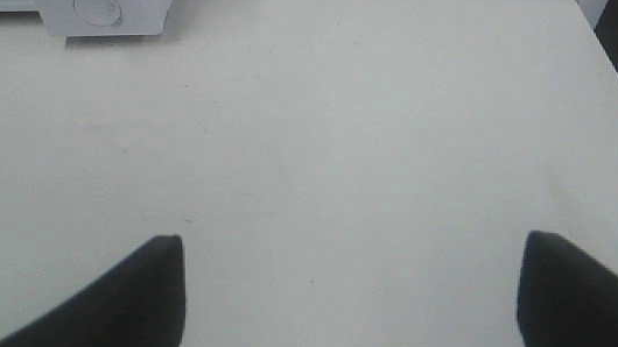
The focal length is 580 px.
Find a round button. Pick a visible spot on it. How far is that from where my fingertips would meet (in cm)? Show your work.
Where the fingertips would meet: at (353, 275), depth ~ 12.0 cm
Round button: at (95, 7), depth ~ 47.3 cm
Forward = object depth - fingertip depth = 47.3 - 12.0 = 35.3 cm
Right of the fingertips ~ -20.8 cm
Down from the fingertips ~ -12.5 cm
Total distance = sqrt(forward**2 + right**2 + down**2) = sqrt(35.3**2 + (-20.8)**2 + (-12.5)**2) = 42.8 cm
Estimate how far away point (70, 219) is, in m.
0.400
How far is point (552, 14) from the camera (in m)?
0.578
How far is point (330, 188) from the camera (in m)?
0.426
